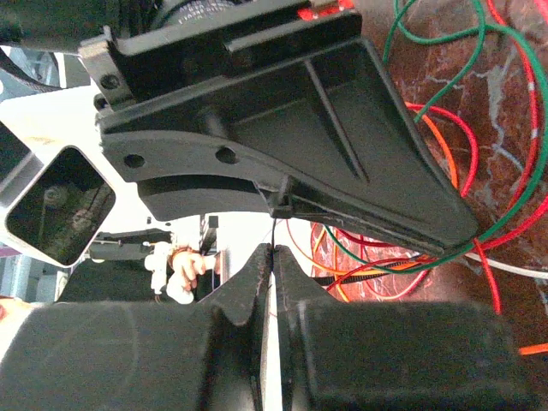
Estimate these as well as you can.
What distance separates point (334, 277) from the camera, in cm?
22.4 cm
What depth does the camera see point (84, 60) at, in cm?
10.1 cm
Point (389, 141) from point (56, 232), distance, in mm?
135 mm
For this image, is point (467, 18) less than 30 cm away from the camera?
Yes
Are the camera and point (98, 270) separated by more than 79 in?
No
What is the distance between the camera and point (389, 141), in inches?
4.4 in
